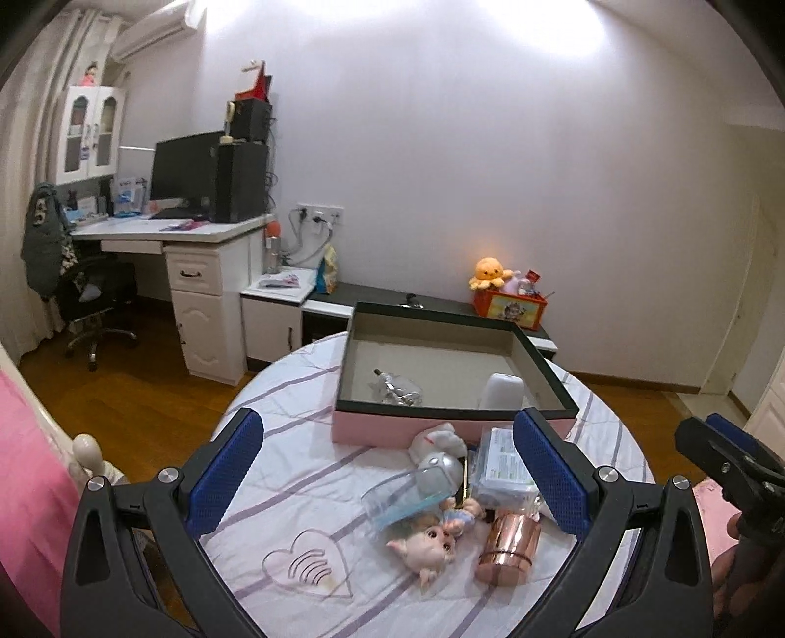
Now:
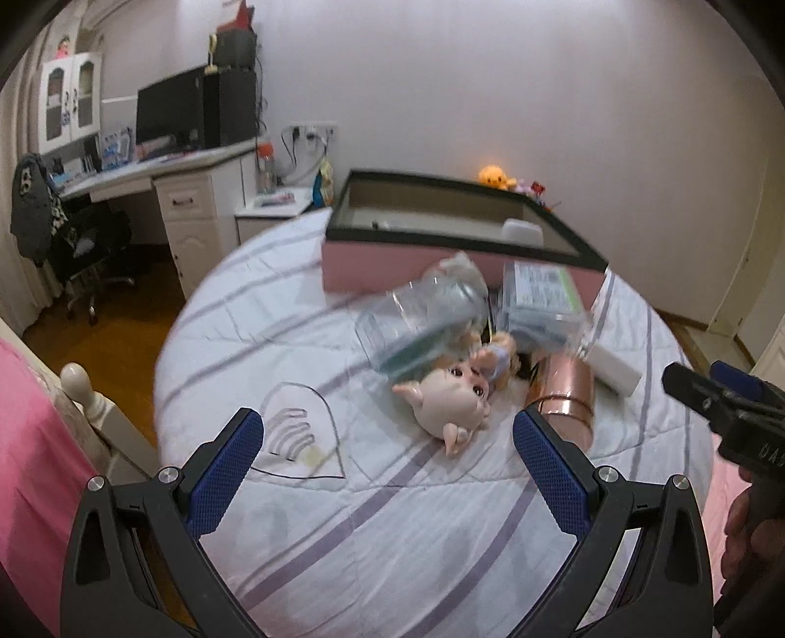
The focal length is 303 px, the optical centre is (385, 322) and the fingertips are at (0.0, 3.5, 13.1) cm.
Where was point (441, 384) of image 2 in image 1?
[420, 545]
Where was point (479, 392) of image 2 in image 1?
[447, 547]
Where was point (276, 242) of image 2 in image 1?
[289, 381]
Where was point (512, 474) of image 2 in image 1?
[468, 595]
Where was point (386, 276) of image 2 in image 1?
[384, 436]
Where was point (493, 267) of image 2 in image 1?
[474, 429]
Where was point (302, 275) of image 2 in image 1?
[313, 423]
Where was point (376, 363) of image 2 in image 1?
[375, 524]
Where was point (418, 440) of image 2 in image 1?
[403, 572]
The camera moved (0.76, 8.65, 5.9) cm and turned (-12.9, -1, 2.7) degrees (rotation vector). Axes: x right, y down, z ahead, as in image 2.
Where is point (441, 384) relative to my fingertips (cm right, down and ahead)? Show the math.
Match in image 1: (420, 545)
Lens distortion: too large to triangulate
Estimated depth ~ 14.9 cm
Right of the camera ~ 2.9 cm
Down from the camera ~ 3.1 cm
Offset = (right, down, depth) - fingertips = (2.9, 3.1, 14.9) - (0.0, 3.5, 13.1) = (2.9, -0.4, 1.8) cm
Is that point where the fingertips would close? no
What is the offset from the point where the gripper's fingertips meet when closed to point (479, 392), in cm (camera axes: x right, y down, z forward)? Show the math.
Match in image 1: (447, 547)
Lens distortion: too large to triangulate
Estimated depth ~ 15.2 cm
Right of the camera ~ 5.0 cm
Down from the camera ~ 3.7 cm
Offset = (right, down, depth) - fingertips = (5.0, 3.7, 15.2) - (0.0, 3.5, 13.1) = (5.0, 0.2, 2.1) cm
Is that point where the fingertips would close? no
